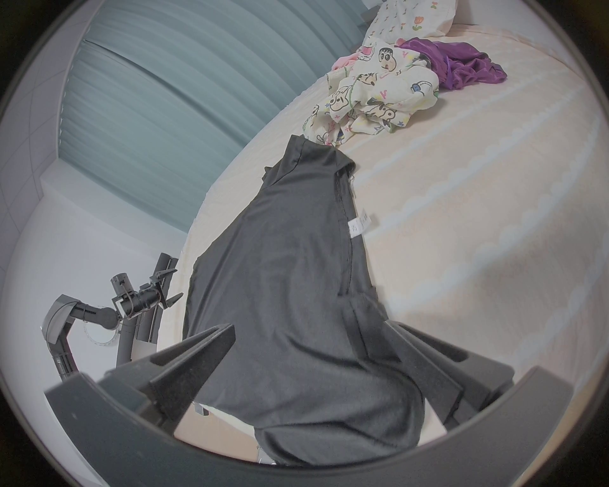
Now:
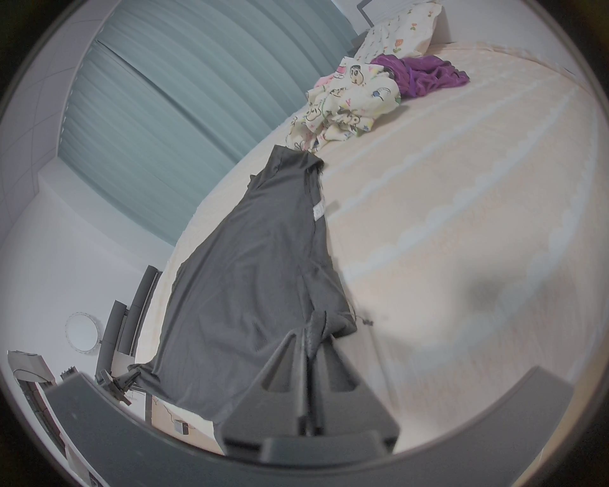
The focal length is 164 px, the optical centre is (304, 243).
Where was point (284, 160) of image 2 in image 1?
[305, 154]
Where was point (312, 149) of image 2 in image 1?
[336, 142]
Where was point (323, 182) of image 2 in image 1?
[355, 189]
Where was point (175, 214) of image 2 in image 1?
[184, 200]
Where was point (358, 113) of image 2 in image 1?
[394, 106]
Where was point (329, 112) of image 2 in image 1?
[358, 102]
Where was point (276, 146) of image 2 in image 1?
[293, 137]
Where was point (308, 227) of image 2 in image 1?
[343, 245]
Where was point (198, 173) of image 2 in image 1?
[205, 158]
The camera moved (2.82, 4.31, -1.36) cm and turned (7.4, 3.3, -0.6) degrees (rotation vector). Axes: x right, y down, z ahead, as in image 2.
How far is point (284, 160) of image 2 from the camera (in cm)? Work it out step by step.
In image 1: (305, 154)
Lens distortion: too large to triangulate
Depth ≈ 32.0 cm
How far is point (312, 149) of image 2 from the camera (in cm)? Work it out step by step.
In image 1: (336, 142)
Lens distortion: too large to triangulate
Depth ≈ 30.4 cm
